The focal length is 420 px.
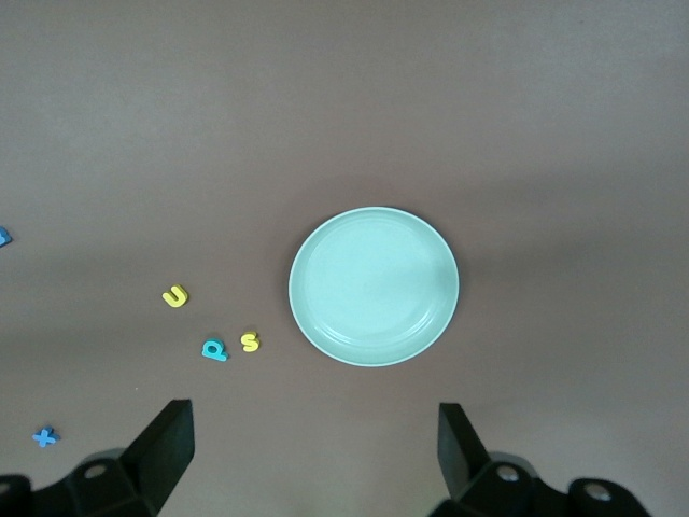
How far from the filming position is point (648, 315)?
1.720 ft

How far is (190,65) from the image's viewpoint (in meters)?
0.43

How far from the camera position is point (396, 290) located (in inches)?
19.94

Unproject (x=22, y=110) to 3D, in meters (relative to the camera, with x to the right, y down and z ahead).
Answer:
(-0.349, -0.161, 0.444)

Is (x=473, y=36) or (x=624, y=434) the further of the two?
(x=624, y=434)

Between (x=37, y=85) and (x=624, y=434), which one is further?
(x=624, y=434)

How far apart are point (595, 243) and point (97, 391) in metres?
0.66

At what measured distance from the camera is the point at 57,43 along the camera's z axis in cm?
42.6

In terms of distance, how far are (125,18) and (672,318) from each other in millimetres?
723

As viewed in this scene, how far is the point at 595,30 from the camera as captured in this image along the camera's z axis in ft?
1.41

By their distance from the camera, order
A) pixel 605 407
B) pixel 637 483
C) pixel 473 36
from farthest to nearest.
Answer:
pixel 637 483
pixel 605 407
pixel 473 36

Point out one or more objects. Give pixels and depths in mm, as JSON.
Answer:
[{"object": "green plate", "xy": [374, 285], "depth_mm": 505}]

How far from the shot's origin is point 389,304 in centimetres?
51.2

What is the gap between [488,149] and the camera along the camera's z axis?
462 mm

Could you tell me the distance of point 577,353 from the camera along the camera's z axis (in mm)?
539

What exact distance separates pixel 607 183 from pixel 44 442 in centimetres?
78.8

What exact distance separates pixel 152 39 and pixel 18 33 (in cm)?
13.4

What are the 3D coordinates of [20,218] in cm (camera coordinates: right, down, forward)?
(-37.8, -4.9, 47.7)
